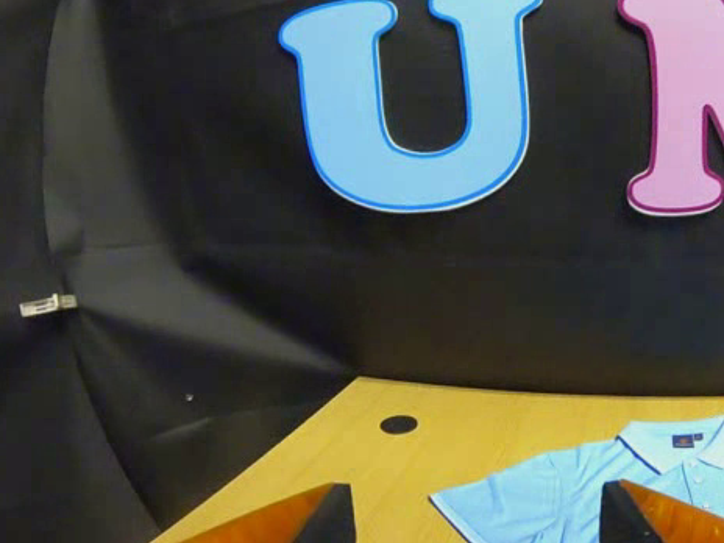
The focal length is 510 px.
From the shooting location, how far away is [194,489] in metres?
0.794

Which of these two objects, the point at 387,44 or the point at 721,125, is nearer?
the point at 721,125

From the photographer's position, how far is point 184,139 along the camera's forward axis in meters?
0.724

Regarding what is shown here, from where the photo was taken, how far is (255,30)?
2.018 feet

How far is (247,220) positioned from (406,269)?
25.4 cm

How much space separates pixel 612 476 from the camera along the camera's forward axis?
45.5 cm

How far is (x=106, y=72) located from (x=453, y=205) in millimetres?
662

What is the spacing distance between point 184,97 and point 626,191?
643 mm

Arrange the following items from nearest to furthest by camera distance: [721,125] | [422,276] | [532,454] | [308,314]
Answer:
1. [721,125]
2. [532,454]
3. [422,276]
4. [308,314]

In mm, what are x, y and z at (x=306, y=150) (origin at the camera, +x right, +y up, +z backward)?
(-78, 180, -645)

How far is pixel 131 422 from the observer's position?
0.766 m

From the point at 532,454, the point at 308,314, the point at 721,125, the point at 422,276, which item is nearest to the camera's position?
the point at 721,125

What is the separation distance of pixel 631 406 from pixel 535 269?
0.268 metres

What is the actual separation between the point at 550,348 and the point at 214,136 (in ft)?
1.949

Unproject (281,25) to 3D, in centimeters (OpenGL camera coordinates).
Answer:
(-12.6, 37.0, -59.7)

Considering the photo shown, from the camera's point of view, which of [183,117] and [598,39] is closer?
[598,39]

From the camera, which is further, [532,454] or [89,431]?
[89,431]

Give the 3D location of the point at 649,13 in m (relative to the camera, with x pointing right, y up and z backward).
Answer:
(0.299, 0.332, -0.415)

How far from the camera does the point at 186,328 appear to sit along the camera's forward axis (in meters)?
0.795

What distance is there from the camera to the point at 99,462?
0.718 meters

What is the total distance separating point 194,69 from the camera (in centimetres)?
67.5

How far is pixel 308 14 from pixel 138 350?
63.0cm

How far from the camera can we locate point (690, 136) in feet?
1.447
